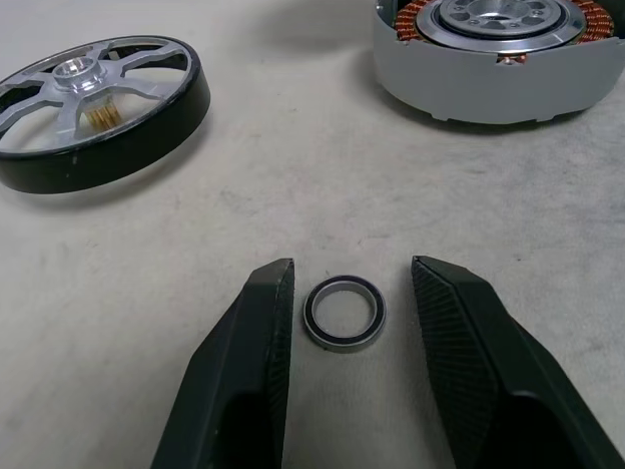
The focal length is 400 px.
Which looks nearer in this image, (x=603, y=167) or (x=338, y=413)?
(x=338, y=413)

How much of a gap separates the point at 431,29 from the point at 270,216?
0.088m

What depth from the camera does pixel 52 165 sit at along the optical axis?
119 mm

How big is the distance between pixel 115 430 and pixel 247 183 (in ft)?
0.264

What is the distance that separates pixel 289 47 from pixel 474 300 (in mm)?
165

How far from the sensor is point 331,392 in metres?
0.086

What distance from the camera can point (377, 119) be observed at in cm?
15.0

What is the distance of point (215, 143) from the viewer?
0.152 m

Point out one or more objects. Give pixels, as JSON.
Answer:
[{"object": "small dark ring", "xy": [345, 313]}]

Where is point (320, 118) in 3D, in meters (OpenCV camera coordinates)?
(0.003, -0.045, 0.154)

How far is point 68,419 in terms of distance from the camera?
89 mm

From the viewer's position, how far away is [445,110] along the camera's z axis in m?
0.136

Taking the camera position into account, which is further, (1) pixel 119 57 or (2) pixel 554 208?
(1) pixel 119 57

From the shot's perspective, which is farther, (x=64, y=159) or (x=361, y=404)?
(x=64, y=159)

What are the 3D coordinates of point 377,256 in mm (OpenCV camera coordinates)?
(18, 6, 109)

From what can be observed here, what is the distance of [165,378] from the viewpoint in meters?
0.092

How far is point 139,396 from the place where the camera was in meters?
0.090

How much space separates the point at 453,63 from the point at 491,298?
8.1 cm
